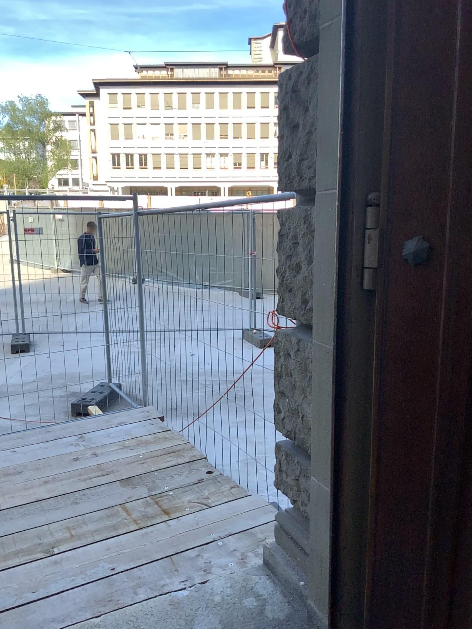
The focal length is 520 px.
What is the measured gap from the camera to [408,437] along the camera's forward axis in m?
1.24

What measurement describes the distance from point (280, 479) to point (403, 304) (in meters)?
1.28

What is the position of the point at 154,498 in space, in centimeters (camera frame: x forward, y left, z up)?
(298, 46, -109)

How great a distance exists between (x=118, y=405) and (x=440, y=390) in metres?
3.80

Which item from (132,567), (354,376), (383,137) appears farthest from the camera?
(132,567)

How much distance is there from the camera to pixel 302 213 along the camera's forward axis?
6.32ft

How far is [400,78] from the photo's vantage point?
3.76 ft

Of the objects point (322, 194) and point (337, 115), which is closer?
point (337, 115)

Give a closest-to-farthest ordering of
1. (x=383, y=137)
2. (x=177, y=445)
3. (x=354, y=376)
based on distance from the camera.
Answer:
(x=383, y=137), (x=354, y=376), (x=177, y=445)

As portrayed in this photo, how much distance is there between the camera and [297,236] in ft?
6.53

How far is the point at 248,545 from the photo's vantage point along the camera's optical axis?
2.55 m

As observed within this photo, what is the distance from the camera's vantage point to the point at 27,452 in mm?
3580

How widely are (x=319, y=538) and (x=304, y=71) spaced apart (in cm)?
166

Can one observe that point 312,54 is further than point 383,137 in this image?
Yes

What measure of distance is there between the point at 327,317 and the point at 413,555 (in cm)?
71

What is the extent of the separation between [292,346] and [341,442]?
730 mm

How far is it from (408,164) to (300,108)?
0.84 metres

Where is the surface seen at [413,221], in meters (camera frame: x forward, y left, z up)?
(1.16, -0.40, 0.19)

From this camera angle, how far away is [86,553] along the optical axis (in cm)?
250

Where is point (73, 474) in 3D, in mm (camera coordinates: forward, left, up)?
(3264, 1006, -1040)

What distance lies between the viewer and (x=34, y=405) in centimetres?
440

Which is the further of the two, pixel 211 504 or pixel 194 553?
pixel 211 504

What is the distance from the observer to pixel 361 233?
1.27 m
